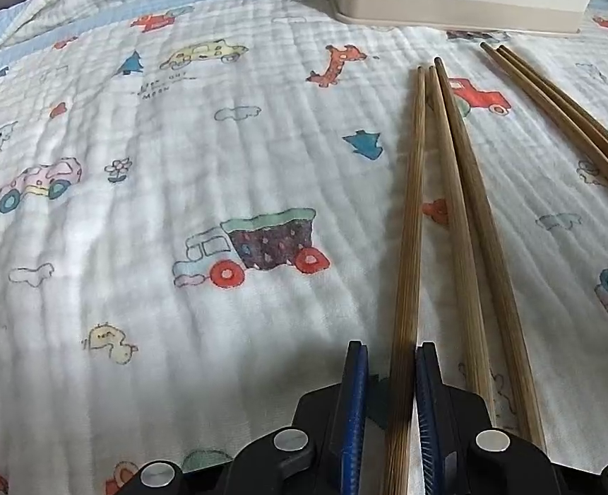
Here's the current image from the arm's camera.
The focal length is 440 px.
### So how much further back is the surface at [150, 64] than the surface at [401, 143], then? No need to be exact.
4 centimeters

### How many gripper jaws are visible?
Two

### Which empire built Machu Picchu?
The Inca Empire built Machu Picchu in the 15th century.

### Checking: how far is the surface at [498, 208] from my camera right now? No need to be exact.
16 centimeters

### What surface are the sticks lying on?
They are lying on a white cloth printed with colorful cartoon vehicles and animals.

### how much farther is the surface at [504, 25] compared to the surface at [532, 368]
No need to be exact.
12 centimeters

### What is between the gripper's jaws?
A thin wooden stick

### which one is more distant the printed cloth seen at [105, 213] or the surface at [80, 467]
The printed cloth seen at [105, 213]

